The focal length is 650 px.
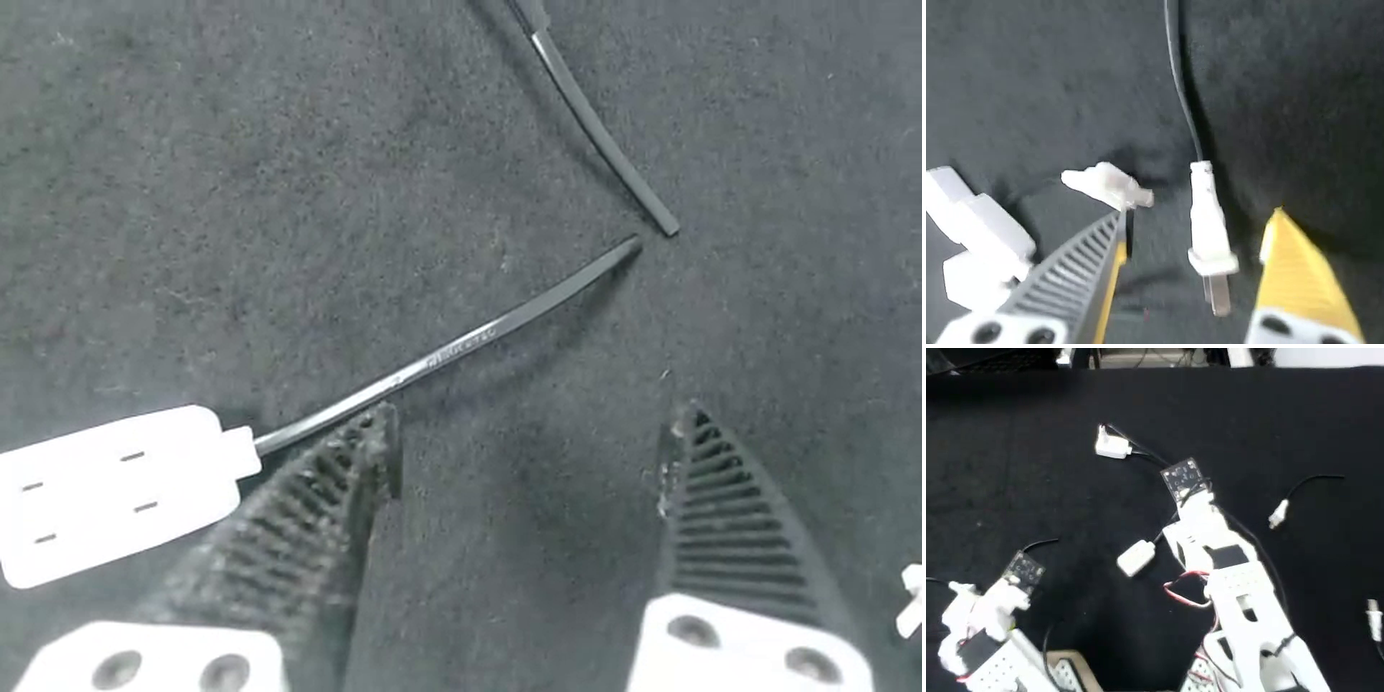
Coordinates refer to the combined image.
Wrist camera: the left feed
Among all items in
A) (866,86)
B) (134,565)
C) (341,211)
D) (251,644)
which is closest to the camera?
(251,644)

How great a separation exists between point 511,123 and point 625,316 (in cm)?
6.7

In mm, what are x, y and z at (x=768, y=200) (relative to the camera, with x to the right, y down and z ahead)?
(97, -42, 202)

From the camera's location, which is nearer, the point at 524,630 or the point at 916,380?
the point at 524,630

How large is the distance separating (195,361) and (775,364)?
0.538 feet

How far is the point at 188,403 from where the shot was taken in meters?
0.172

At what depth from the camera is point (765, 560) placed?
0.089 metres

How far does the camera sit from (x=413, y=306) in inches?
7.22

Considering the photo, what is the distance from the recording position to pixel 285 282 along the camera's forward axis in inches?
7.11

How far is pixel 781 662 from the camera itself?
0.074m

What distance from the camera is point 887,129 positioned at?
21.2cm

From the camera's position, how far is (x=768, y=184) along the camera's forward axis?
20.3cm

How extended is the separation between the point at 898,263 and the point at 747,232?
0.050 meters

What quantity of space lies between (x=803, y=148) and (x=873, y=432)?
0.292 feet

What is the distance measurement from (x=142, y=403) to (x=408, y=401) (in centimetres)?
6.9

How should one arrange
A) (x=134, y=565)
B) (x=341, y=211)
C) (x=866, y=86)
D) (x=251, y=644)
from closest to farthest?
1. (x=251, y=644)
2. (x=134, y=565)
3. (x=341, y=211)
4. (x=866, y=86)

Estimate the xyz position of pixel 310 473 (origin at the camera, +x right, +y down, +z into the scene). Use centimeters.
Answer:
(-2.3, 2.2, 10.7)

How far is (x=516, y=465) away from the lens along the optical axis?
179 mm

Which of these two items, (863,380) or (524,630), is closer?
(524,630)

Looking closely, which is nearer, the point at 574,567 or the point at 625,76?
the point at 574,567

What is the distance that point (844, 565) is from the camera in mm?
186

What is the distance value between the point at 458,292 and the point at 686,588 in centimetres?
11.2

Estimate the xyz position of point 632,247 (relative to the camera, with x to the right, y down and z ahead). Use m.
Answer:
(0.053, -0.027, 0.194)
